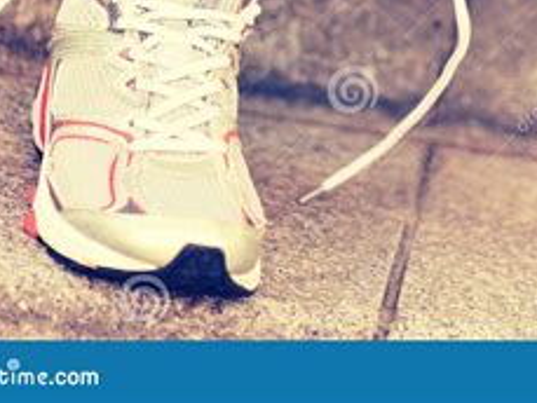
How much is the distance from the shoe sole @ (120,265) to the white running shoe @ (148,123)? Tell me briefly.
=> The Euclidean distance from the shoe sole @ (120,265) to the white running shoe @ (148,123) measures 2.8 in.
